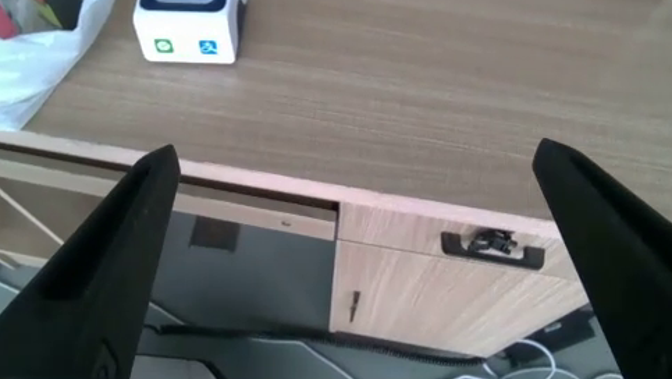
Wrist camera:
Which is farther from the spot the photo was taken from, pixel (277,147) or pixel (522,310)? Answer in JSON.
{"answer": "pixel (522,310)"}

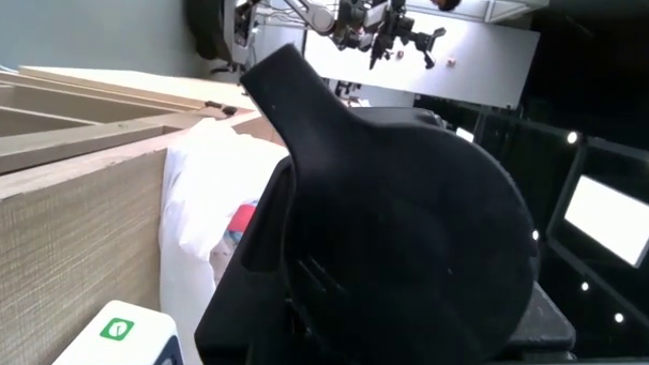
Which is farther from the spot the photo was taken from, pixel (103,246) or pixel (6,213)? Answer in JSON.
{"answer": "pixel (103,246)"}

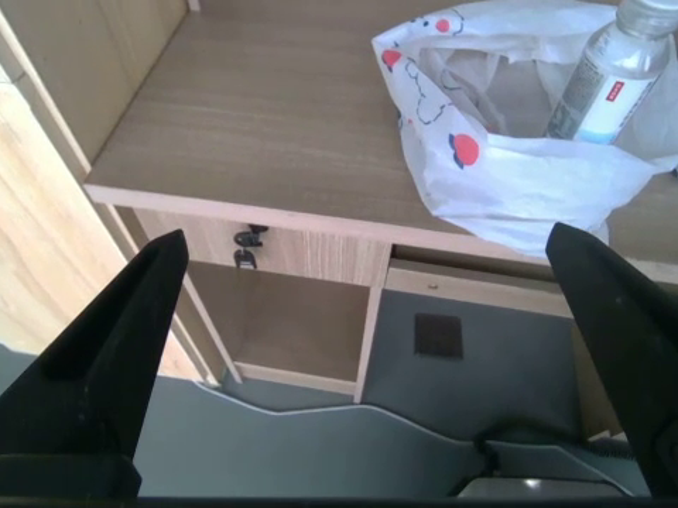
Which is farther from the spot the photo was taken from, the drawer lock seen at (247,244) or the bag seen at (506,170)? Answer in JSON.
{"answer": "drawer lock"}

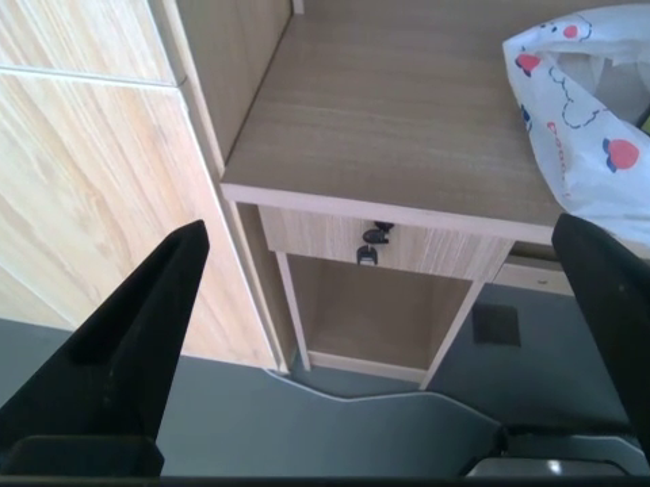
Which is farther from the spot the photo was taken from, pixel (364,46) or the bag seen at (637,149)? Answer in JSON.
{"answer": "pixel (364,46)"}

